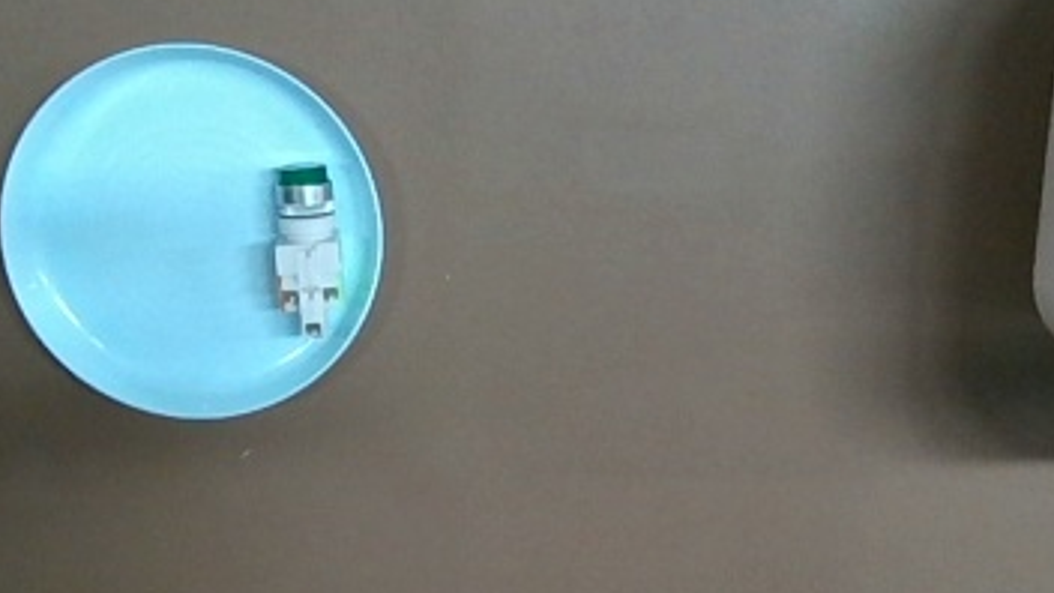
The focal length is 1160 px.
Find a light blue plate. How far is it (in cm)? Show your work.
Pixel: (139, 187)
Edge pixels: (1, 232), (381, 232)
Apparent size = 381 - 1 = 380 px
Real size ~ 18.5 cm
Depth = focal length * real size / apparent size = 1160 * 18.5 / 380 = 56.5 cm
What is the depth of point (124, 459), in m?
0.605
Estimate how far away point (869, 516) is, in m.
0.612
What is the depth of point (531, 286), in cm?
58.2
